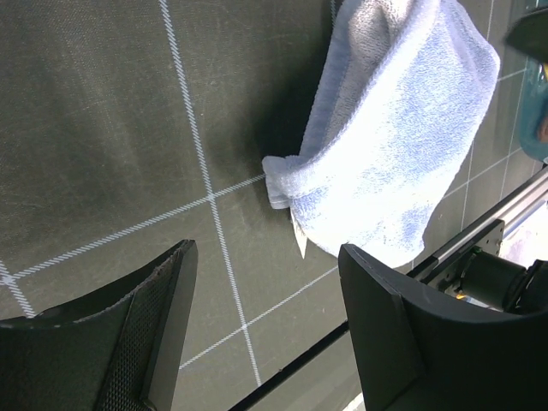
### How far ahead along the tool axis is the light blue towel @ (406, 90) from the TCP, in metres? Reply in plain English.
The remaining forward travel before the fingers are even with the light blue towel @ (406, 90) is 0.093 metres.

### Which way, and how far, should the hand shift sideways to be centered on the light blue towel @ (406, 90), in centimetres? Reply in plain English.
In the left-right direction, the light blue towel @ (406, 90) is displaced from the claw by 8.0 centimetres to the right.

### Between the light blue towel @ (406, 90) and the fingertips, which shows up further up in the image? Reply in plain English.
In the image, the light blue towel @ (406, 90) appears further up.

